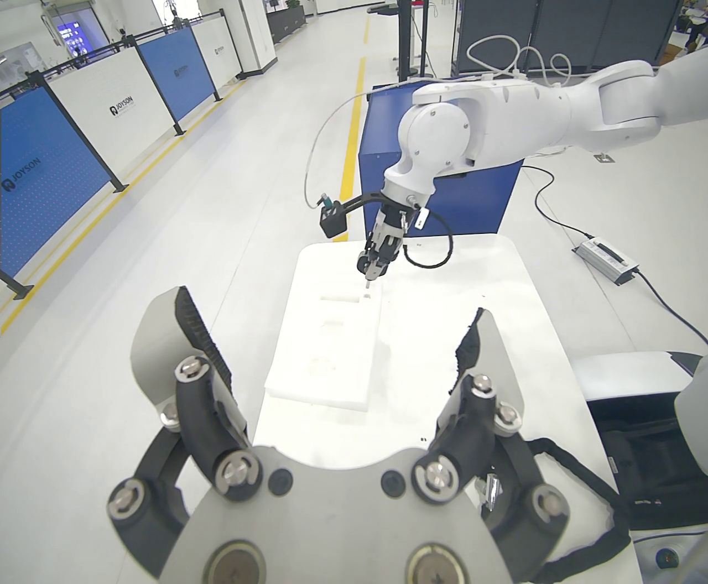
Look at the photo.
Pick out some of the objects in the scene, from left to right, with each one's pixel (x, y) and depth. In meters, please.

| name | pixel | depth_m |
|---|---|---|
| white partition panel | [114, 100] | 2.654 |
| blue partition panel | [175, 60] | 3.448 |
| white partition panel | [213, 37] | 4.151 |
| white foam tray | [324, 353] | 0.538 |
| blue partition panel | [476, 202] | 0.716 |
| silver power adapter | [612, 262] | 1.227 |

